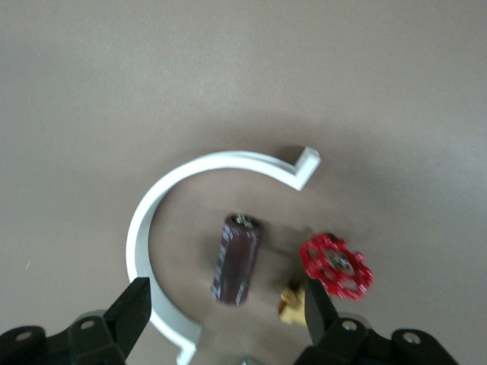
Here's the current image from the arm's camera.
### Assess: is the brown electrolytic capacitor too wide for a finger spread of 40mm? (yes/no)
no

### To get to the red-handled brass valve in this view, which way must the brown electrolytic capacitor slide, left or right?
right

